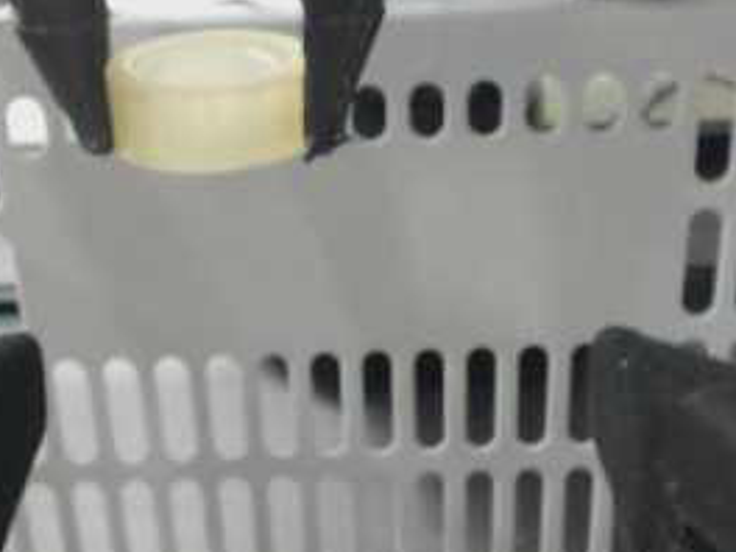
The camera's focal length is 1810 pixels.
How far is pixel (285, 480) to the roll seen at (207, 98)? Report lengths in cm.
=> 13.8
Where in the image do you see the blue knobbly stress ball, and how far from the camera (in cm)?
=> can't see any blue knobbly stress ball
